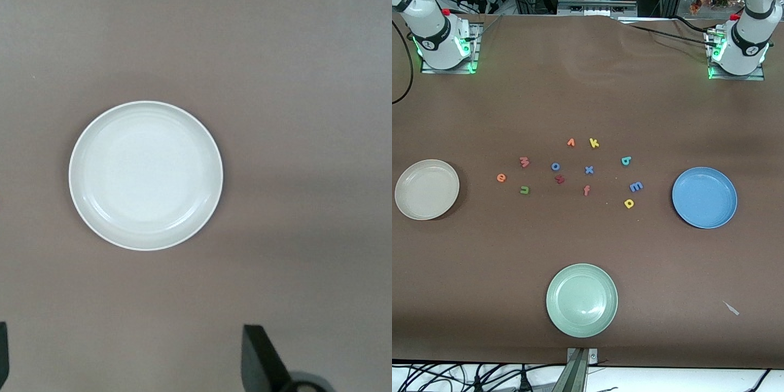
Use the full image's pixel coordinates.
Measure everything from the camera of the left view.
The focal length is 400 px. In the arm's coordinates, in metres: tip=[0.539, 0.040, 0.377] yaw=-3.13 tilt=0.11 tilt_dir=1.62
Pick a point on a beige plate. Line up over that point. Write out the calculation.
Beige plate: pixel (145, 174)
Going straight down, the gripper lands at: (142, 169)
Gap right in the image: about 0.004 m
Gap up in the image: about -0.007 m
Image right, in the arm's axes = (cos(yaw), sin(yaw)) = (cos(-3.13), sin(-3.13)) = (-1.000, -0.012)
Image up, in the arm's axes = (-sin(yaw), cos(yaw)) = (0.012, -1.000)
Move = gap right * image right + gap up * image up = 0.004 * (-1.000, -0.012) + (-0.007) * (0.012, -1.000) = (-0.004, 0.007) m
Target = tip + move = (0.539, 0.040) + (-0.004, 0.007) = (0.535, 0.047) m
Length of the move = sqrt((-0.004)^2 + 0.007^2) = 0.008 m
Lined up before the move (within 0.02 m)? 0.008 < 0.02, so yes
